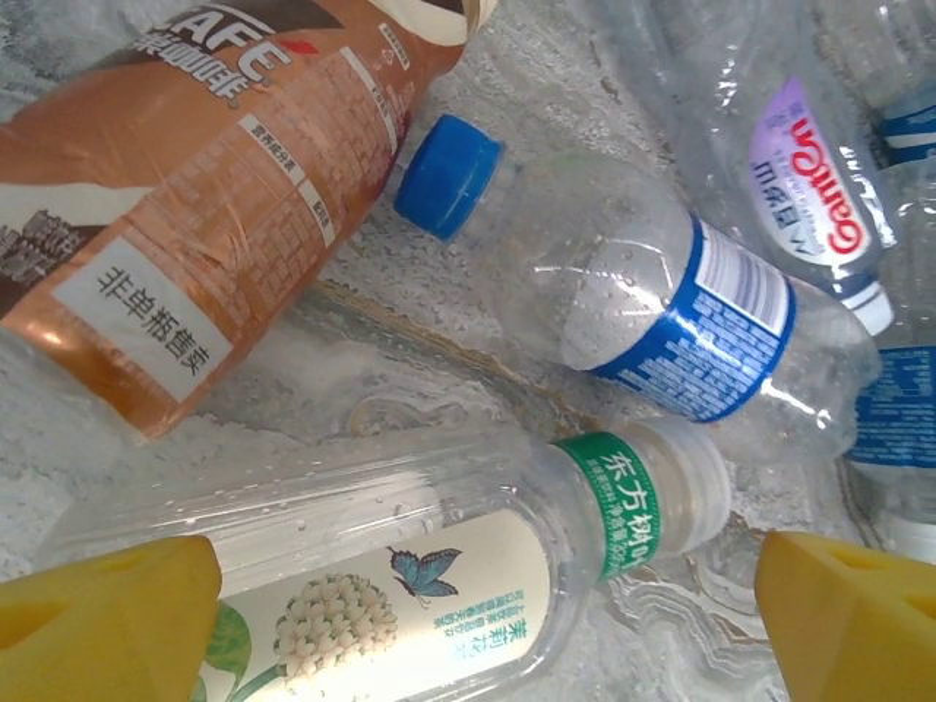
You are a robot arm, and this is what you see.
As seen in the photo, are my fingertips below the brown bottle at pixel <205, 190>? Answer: Yes.
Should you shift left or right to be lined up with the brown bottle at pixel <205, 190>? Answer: Left.
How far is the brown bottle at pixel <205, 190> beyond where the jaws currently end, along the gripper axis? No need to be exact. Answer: 3 centimetres.
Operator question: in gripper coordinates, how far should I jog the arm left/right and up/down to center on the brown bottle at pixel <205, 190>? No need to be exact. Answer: Left: 5 centimetres, then up: 5 centimetres.
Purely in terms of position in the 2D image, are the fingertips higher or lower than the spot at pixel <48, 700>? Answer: Higher.
